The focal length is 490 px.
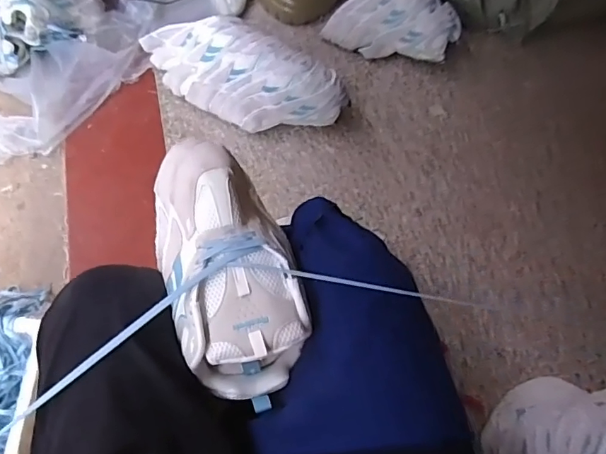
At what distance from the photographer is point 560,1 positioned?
1.342 metres

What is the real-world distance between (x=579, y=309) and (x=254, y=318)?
0.822 metres

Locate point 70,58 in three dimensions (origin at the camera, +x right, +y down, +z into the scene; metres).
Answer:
(-0.532, -0.380, 1.097)

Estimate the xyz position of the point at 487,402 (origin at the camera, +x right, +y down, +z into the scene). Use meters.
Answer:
(0.313, 0.308, 0.884)

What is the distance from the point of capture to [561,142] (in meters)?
1.227

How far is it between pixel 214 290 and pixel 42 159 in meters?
0.783

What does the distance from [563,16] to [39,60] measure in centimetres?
123.4

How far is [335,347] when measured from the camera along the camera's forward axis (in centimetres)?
42.9

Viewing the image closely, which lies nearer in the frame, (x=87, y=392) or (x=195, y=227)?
(x=87, y=392)

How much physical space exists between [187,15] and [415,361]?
110.2cm

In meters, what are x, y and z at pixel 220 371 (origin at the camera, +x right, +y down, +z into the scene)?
(-0.081, 0.140, 0.455)

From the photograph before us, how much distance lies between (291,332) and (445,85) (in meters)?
1.006

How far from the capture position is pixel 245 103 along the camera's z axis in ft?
3.405

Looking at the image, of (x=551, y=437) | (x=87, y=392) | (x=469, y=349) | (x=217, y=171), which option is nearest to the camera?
(x=87, y=392)

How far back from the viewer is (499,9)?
1356 mm

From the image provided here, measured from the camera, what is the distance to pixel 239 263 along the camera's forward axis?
437 mm

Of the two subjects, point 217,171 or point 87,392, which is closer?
point 87,392

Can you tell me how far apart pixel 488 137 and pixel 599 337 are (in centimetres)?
48.4

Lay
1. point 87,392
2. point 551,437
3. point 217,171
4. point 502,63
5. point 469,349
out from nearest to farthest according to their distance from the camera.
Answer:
point 87,392 < point 217,171 < point 551,437 < point 469,349 < point 502,63

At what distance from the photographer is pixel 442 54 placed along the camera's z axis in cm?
122.9

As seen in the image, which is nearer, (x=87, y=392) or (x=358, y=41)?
(x=87, y=392)

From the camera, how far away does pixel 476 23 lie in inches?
53.94

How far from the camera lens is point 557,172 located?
1185 millimetres
